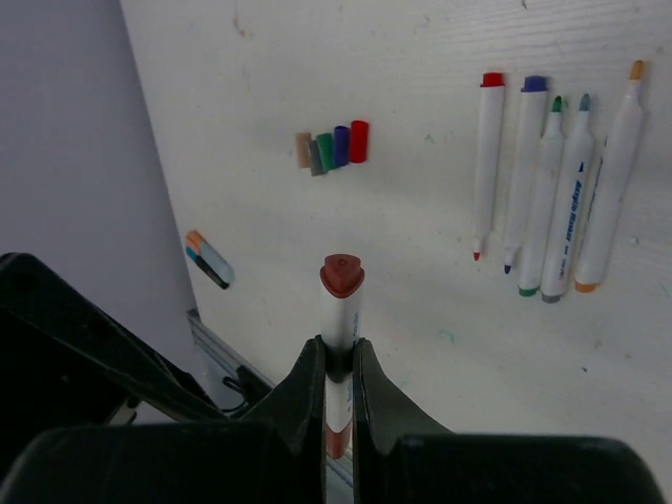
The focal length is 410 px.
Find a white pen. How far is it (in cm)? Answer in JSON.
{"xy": [532, 93], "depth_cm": 20.2}
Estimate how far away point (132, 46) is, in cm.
58.0
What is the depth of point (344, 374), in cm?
14.6
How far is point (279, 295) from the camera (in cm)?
50.2
